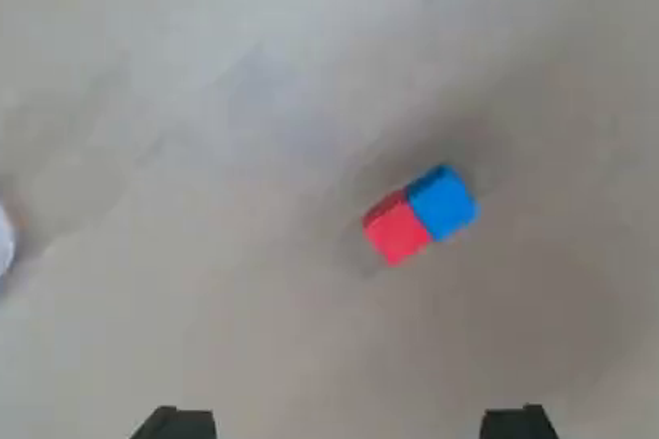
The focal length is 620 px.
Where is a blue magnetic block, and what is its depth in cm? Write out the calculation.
Pixel: (443, 204)
Edge pixels: (425, 175), (458, 228)
Span in pixels = sqrt((458 - 425)^2 + (228 - 175)^2) = 62 px
Real span ≈ 4.2 cm
Distance = focal length * real span / span in pixels = 620 * 4.2 / 62 = 42.0 cm
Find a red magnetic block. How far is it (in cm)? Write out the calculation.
Pixel: (393, 228)
Edge pixels: (378, 203), (410, 253)
Span in pixels = sqrt((410 - 378)^2 + (253 - 203)^2) = 59 px
Real span ≈ 4.1 cm
Distance = focal length * real span / span in pixels = 620 * 4.1 / 59 = 43.1 cm
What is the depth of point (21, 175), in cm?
43.0
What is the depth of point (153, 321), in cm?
46.7
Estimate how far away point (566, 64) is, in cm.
42.0
